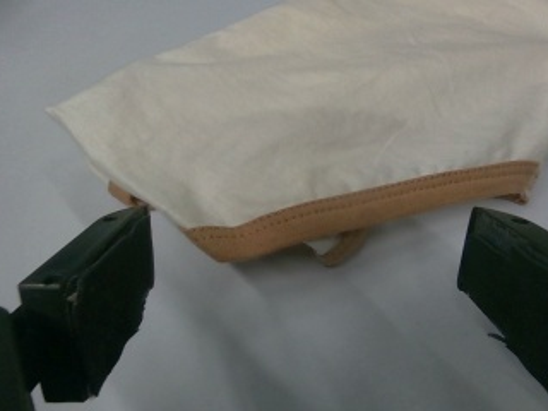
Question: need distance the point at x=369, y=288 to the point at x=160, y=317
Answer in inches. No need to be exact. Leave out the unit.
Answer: 3

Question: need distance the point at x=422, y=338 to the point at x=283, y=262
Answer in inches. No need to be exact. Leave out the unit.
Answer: 2

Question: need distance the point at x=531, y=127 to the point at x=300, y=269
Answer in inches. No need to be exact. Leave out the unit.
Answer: 4

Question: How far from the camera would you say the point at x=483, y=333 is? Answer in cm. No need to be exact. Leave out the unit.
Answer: 11

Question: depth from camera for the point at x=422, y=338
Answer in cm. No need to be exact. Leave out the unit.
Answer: 12

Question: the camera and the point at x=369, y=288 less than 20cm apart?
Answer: yes

